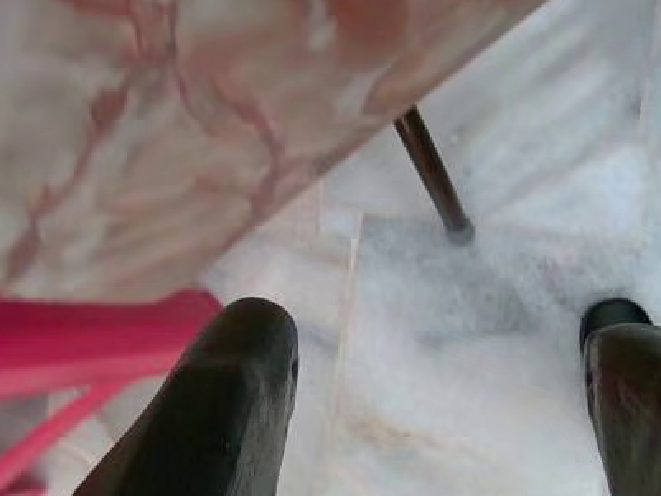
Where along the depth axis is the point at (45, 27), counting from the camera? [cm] Its depth is about 19.4cm.
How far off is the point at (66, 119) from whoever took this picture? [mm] About 232mm.
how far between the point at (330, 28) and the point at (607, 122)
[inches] Around 16.4in.
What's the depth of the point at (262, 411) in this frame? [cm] I'd say 7.8cm.
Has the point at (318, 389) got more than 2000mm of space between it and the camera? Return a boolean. false
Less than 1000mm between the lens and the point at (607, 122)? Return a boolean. true
